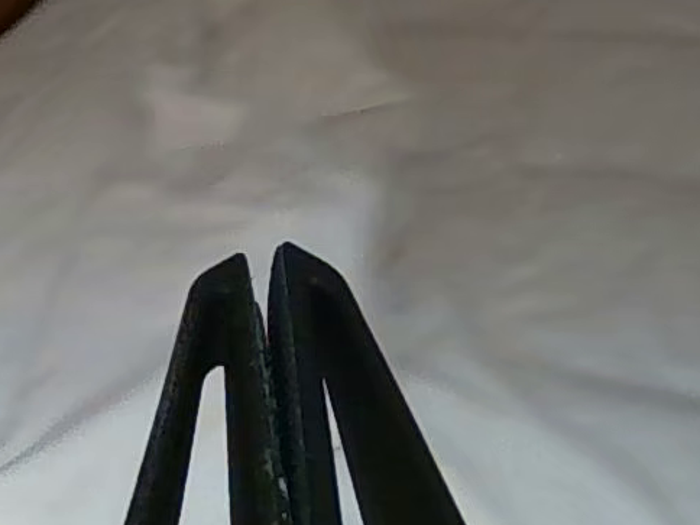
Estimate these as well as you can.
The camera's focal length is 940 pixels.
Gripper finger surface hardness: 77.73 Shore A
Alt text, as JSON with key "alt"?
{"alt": "Two dark gripper fingers nearly touching above a pale, wrinkled cloth-like surface"}
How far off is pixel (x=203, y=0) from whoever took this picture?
0.992 m
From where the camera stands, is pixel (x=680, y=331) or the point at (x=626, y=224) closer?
pixel (x=680, y=331)
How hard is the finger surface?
The finger surface hardness is 77.73 Shore A.
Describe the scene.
Two dark gripper fingers reach up from the bottom of the view, with their tips close together. Behind them is a pale, wrinkled surface that looks like cloth, with soft shadows across it. A small brownish object is just visible in the top left corner.
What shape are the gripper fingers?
They are tapered, with narrow tips and elongated openings lower down.
